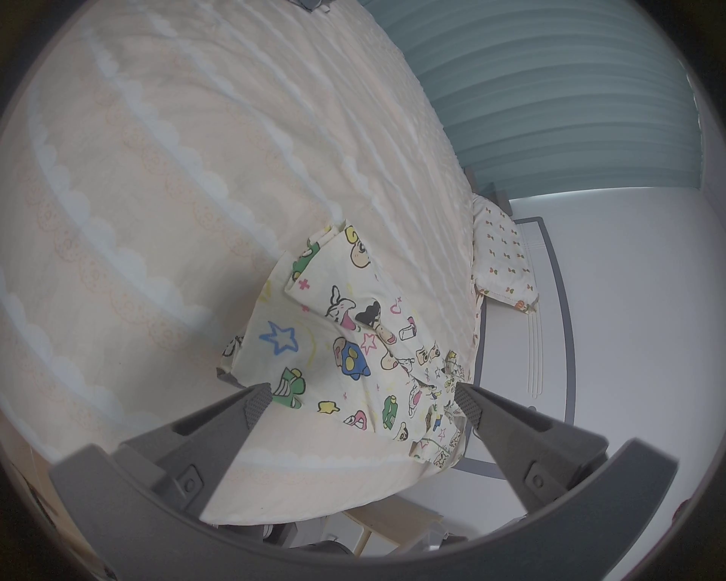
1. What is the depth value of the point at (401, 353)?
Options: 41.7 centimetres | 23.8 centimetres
23.8 centimetres
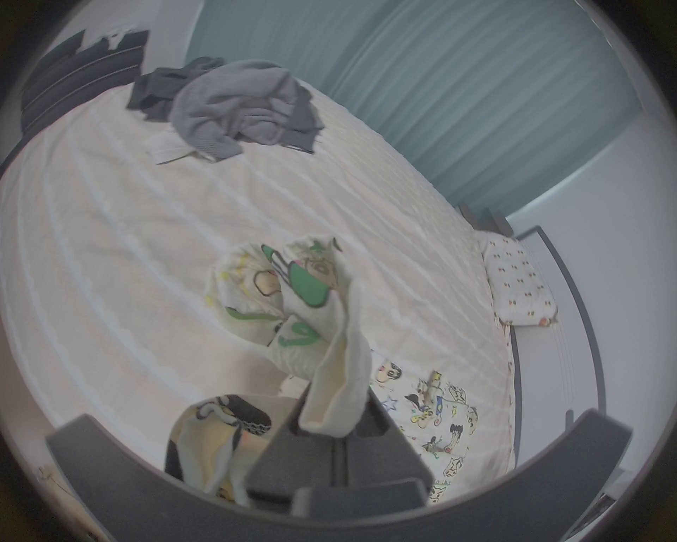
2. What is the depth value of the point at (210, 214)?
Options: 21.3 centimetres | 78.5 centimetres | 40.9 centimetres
21.3 centimetres
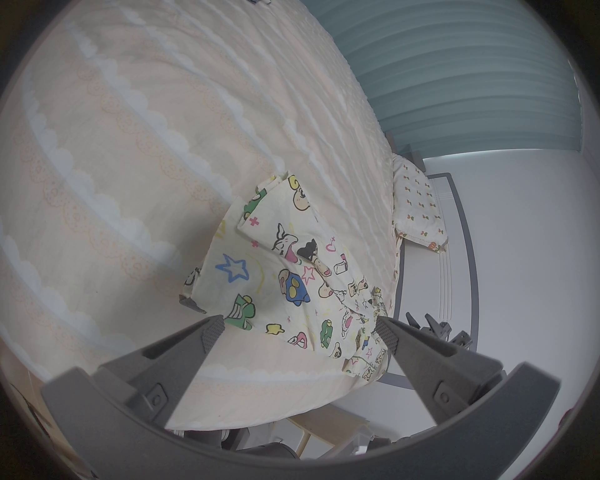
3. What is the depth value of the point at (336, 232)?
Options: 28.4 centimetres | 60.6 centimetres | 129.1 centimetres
28.4 centimetres
